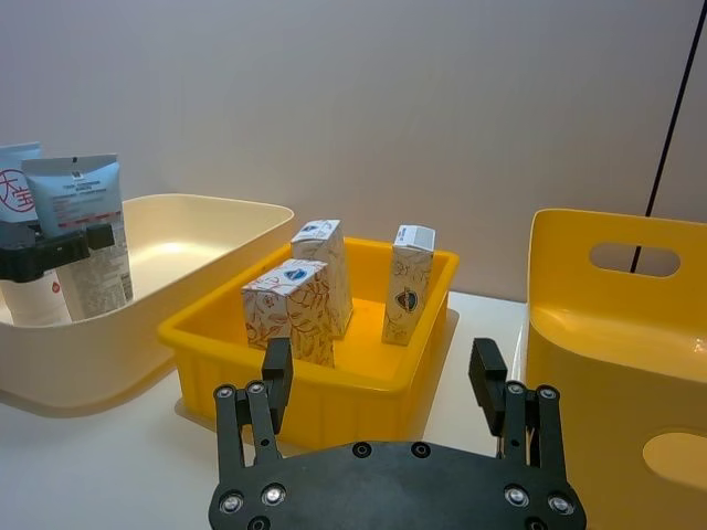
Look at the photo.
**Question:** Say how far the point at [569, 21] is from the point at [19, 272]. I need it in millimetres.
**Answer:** Straight line: 503 millimetres.

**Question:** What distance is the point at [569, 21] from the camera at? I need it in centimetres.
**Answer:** I'd say 39.9 centimetres.

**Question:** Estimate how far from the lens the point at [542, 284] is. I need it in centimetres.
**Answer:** Depth: 46.7 centimetres.

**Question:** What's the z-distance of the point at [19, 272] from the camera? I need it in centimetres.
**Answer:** It's roughly 30.4 centimetres from the lens.

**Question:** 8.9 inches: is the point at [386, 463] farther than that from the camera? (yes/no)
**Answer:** no

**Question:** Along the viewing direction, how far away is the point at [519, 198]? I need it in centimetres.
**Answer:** Roughly 47.0 centimetres from the viewpoint.

